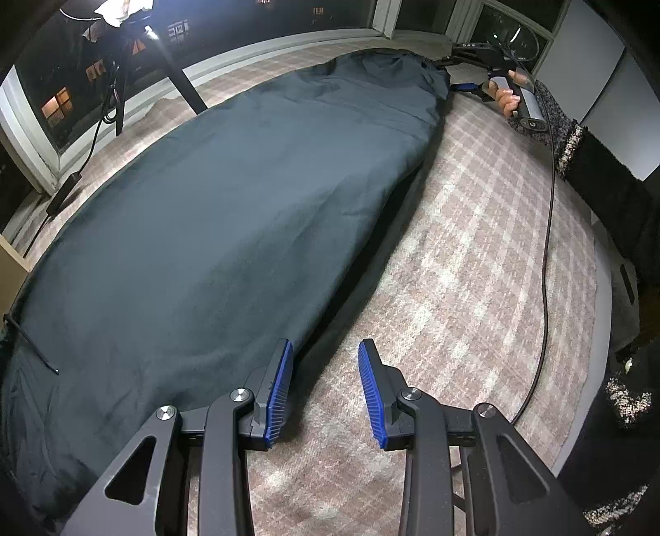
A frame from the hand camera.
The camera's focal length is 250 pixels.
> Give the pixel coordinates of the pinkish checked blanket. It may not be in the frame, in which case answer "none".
x=474, y=264
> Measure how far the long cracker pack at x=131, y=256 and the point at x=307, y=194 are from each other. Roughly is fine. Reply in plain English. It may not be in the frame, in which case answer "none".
none
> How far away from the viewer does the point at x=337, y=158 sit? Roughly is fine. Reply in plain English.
Estimated at 20 cm.
